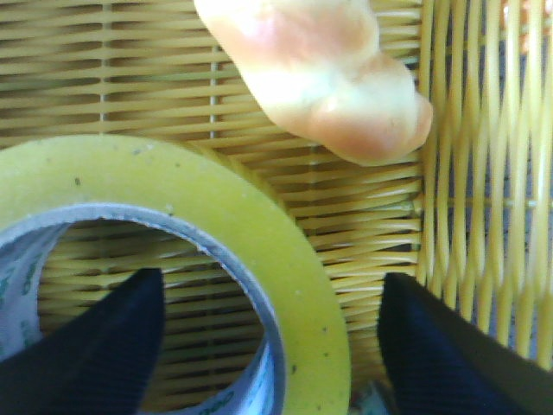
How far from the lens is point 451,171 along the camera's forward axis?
136mm

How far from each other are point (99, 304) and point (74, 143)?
3.4 cm

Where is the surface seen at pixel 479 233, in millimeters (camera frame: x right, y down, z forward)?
(62, 11, 130)

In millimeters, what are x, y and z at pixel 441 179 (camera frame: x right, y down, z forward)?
(53, -6, 136)

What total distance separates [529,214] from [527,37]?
0.05 m

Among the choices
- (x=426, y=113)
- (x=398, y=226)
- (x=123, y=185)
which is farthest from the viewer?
(x=398, y=226)

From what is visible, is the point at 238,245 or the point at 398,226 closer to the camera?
the point at 238,245

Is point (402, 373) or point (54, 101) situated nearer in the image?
point (402, 373)

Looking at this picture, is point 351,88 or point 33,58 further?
point 33,58

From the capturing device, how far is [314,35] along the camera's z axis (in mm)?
102

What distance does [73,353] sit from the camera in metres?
0.07

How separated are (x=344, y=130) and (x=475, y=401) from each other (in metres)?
0.07

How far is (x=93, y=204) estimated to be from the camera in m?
0.09

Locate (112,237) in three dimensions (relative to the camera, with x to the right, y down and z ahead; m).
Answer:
(-0.053, 0.013, 0.141)

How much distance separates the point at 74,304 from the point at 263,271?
0.271ft

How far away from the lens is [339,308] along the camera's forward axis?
0.324 feet

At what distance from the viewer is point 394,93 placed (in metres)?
0.11

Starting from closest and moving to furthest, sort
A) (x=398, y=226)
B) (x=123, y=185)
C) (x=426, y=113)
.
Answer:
(x=123, y=185), (x=426, y=113), (x=398, y=226)

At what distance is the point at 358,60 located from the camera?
0.348 ft

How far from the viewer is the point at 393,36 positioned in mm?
135

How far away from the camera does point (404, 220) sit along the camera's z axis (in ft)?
0.47

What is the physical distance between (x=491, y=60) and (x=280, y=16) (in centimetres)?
6.3

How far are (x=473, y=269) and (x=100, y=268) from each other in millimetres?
119
